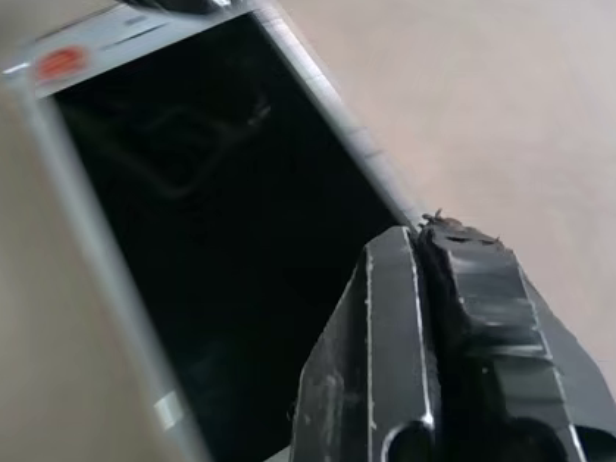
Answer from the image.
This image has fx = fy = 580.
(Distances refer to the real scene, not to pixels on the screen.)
the point at <355, 205> to the point at <144, 406> dist: 5.6 cm
the point at <606, 58> to the point at <374, 296> dist: 11.2 cm
the point at <512, 30> to the point at <144, 327> dist: 11.5 cm
depth excess of the point at <512, 30> over the point at <355, 205>: 2.2 cm
camera depth of the point at <374, 296>: 7.0 cm
the point at <606, 58> observed depth: 14.1 cm
